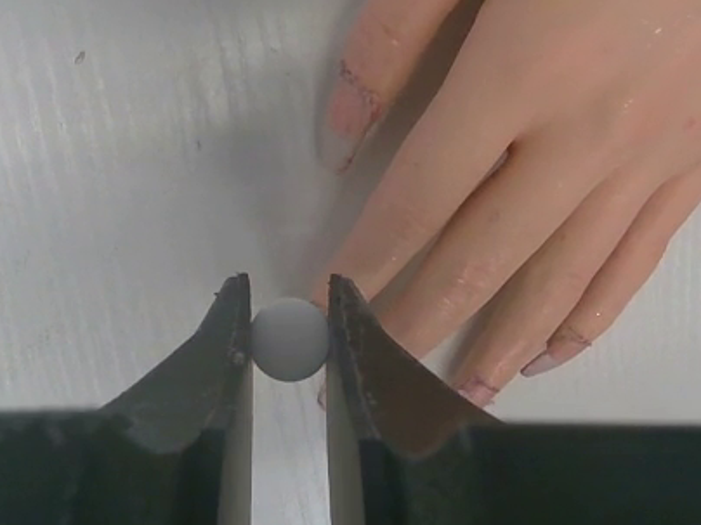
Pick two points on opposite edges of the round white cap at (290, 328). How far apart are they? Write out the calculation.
Real size ≈ 1.6 cm
Endpoints: (290, 298), (290, 382)
Size in the image = 382 − 298 = 84 px
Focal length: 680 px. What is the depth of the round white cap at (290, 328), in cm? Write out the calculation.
Distance = focal length × real size / size in the image = 680 × 1.6 / 84 = 13.0 cm
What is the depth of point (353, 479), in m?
0.068
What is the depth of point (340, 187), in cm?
17.2
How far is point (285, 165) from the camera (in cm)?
17.1
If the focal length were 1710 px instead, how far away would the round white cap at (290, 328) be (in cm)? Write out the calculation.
Distance = focal length × real size / size in the image = 1710 × 1.6 / 84 = 32.6 cm
